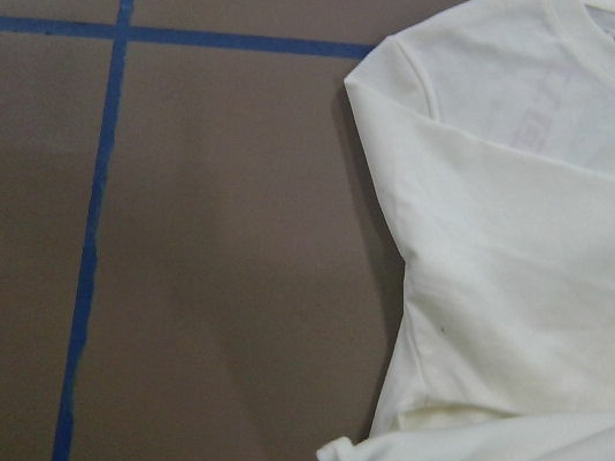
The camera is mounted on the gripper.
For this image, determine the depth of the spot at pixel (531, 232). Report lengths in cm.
32.1 cm
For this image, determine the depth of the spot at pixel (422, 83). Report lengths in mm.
335 mm
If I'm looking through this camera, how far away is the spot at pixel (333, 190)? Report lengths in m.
0.330 m
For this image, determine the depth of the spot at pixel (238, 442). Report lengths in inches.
12.2 in
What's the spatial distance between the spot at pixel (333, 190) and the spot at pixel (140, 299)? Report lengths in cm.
13.4 cm
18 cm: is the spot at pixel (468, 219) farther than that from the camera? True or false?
True
